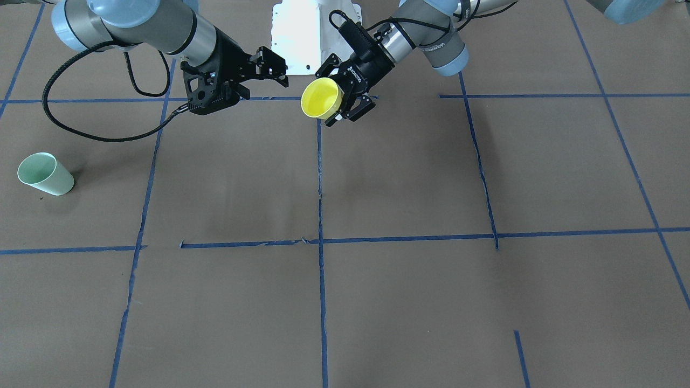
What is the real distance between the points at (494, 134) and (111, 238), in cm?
95.1
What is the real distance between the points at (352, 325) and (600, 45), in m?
1.11
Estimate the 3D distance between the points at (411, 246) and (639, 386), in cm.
52.4
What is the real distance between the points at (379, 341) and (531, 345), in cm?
31.0
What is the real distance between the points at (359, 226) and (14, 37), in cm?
108.3
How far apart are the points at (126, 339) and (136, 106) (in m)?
0.57
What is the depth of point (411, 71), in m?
1.05
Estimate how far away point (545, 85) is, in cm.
105.3
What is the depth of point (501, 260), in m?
0.84
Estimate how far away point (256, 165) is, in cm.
91.0
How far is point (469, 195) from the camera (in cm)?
89.6
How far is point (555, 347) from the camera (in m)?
0.76
